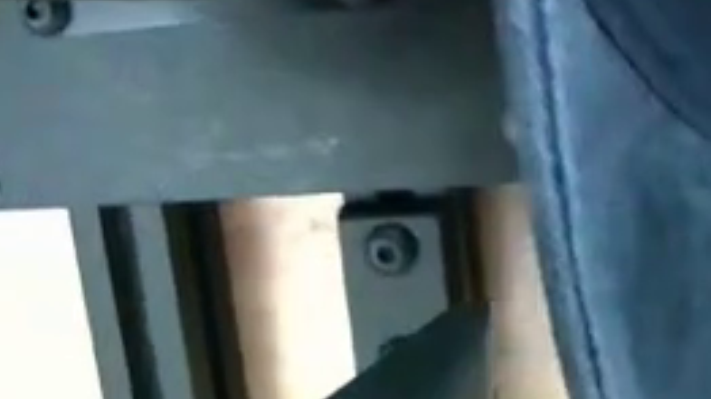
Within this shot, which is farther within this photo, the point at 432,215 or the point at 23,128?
the point at 23,128

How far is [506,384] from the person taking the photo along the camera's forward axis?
176 mm

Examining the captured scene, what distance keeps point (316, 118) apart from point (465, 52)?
28 millimetres

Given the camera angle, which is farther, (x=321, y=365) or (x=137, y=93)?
(x=321, y=365)

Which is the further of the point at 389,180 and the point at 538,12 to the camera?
the point at 389,180

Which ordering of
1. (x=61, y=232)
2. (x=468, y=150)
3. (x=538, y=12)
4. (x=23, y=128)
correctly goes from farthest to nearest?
(x=61, y=232), (x=23, y=128), (x=468, y=150), (x=538, y=12)

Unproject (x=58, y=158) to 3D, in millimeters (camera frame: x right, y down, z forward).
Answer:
(-51, -7, 170)

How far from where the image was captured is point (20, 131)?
170 mm

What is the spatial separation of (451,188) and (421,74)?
21 mm

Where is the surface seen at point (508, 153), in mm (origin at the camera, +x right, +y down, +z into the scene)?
(25, -8, 143)

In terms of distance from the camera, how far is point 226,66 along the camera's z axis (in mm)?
156

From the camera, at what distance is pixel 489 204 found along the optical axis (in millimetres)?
167

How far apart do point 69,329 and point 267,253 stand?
4.9 cm

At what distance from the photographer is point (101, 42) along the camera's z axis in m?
0.162

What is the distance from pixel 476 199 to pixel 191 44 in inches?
2.23

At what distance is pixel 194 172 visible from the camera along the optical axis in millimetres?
162

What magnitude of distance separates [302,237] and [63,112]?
48 mm

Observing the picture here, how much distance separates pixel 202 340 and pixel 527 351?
6.4 cm

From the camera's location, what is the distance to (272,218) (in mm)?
182

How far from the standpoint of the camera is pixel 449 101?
0.475 ft

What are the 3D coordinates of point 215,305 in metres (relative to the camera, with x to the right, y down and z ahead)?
(-0.026, 0.021, 0.184)

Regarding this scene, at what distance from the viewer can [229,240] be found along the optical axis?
0.609ft

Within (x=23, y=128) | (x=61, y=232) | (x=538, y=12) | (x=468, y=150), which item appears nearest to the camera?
(x=538, y=12)
